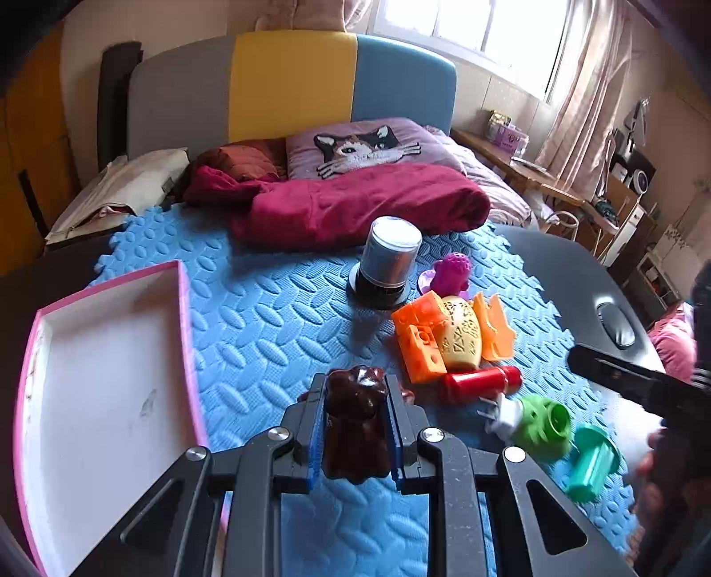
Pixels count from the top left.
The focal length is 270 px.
The distance between the lens and the orange block near 417,342 is 0.189 meters.
Measured from the camera, pixel 452,288 sits behind the dark brown moulded toy near 355,426 by 0.139 meters.
The estimated depth of the crimson cloth near 355,207 from the camera is 0.277 meters.
Pixel 309,449 sits 0.073 meters from the camera.
Between the blue foam mat near 266,320 and the cat-print pillow near 364,147, the one lying at greater depth is the cat-print pillow.
